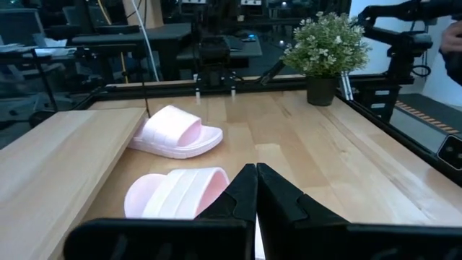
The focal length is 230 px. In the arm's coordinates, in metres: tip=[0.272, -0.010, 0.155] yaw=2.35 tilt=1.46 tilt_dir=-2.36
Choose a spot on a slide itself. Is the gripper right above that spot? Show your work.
Slide itself: pixel (172, 136)
Going straight down, the gripper lands: below the image
Offset right in the image: about -0.122 m
Offset up in the image: about 0.279 m
Image right, in the arm's axes = (cos(yaw), sin(yaw)) = (cos(2.35), sin(2.35)) = (-0.703, 0.711)
Image up, in the arm's axes = (-sin(yaw), cos(yaw)) = (-0.711, -0.703)
Move = offset right * image right + offset up * image up = -0.122 * (-0.703, 0.711) + 0.279 * (-0.711, -0.703) = (-0.113, -0.283) m
Target = tip + move = (0.272, -0.010) + (-0.113, -0.283) = (0.159, -0.293) m
Length of the move = sqrt((-0.113)^2 + (-0.283)^2) = 0.305 m
Lined up (within 0.02 m)? 0.305 >= 0.02, so no
